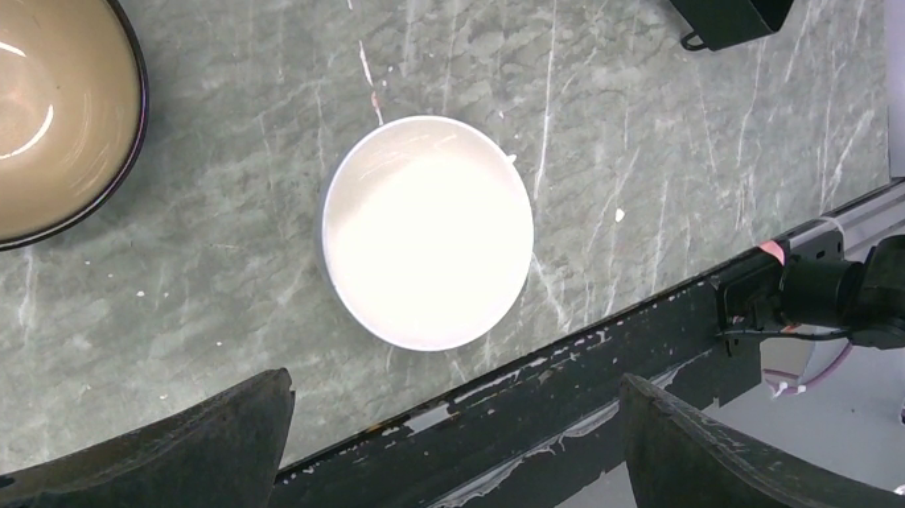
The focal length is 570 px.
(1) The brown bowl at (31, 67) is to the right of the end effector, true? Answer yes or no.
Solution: No.
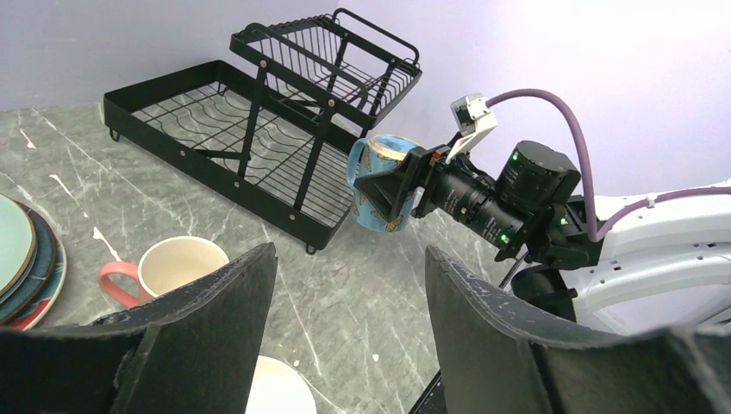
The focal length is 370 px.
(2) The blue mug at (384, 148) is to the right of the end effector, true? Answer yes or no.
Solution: Yes.
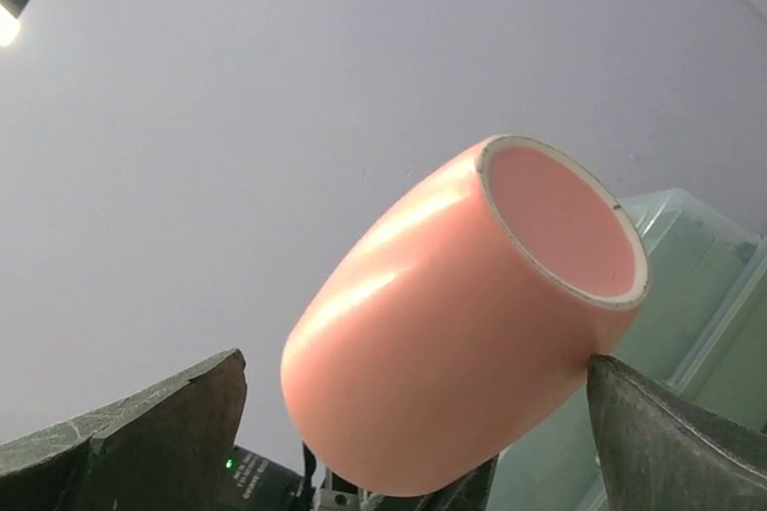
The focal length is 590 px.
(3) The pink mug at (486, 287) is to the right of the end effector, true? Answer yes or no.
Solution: Yes.
